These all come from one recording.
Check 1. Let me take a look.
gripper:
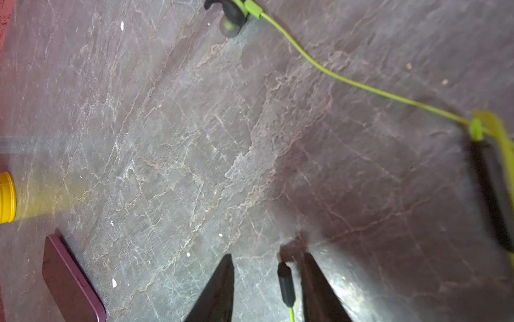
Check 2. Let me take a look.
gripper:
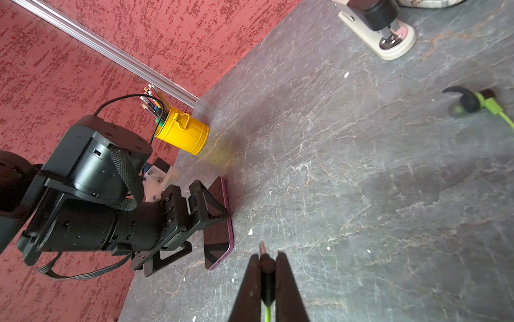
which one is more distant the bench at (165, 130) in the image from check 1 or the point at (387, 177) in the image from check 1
The bench at (165, 130) in the image from check 1 is the farther one.
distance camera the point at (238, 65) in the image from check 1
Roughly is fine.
5in or so.
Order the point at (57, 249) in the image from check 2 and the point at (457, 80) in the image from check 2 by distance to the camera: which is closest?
The nearer one is the point at (457, 80) in the image from check 2.
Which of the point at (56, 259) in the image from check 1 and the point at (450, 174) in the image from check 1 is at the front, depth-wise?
The point at (450, 174) in the image from check 1 sits closer.
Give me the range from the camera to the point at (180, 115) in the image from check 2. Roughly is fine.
21in, roughly.
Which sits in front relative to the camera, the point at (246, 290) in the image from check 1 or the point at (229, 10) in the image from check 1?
Closer: the point at (229, 10) in the image from check 1
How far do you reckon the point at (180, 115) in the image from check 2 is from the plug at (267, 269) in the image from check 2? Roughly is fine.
roughly 20in
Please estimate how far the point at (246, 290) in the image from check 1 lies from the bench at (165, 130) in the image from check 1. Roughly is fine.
Around 5in.
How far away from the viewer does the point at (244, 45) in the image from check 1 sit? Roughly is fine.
The point at (244, 45) in the image from check 1 sits about 5in away.
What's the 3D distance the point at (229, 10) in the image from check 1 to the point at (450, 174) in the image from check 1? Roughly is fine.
Roughly 5in.
